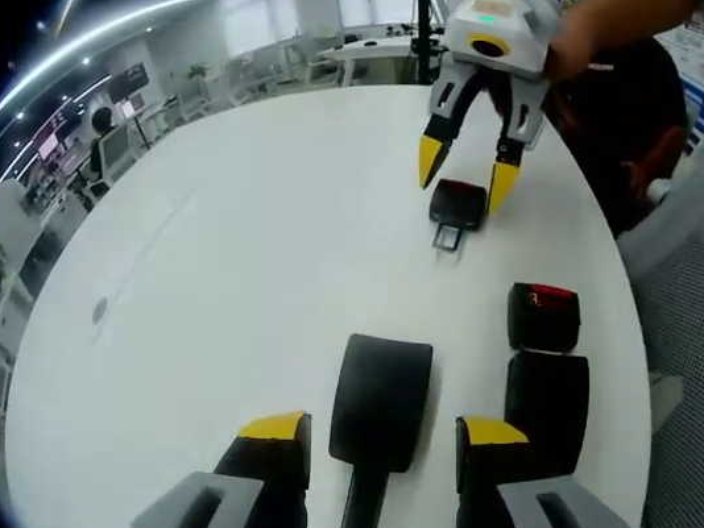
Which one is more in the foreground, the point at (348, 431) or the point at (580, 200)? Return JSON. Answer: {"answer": "point at (348, 431)"}
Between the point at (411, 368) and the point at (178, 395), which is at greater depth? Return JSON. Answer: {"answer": "point at (178, 395)"}
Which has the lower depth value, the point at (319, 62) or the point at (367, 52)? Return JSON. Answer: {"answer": "point at (367, 52)"}
